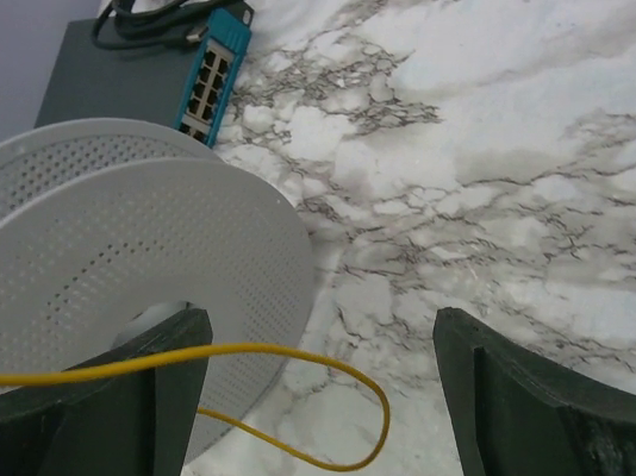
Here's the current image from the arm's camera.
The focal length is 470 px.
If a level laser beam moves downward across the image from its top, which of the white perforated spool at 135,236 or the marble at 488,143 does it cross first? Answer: the marble
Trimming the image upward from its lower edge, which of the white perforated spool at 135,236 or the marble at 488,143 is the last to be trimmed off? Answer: the marble
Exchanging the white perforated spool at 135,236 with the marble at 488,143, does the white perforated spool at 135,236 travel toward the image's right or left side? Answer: right
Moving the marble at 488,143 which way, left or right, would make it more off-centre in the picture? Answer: right
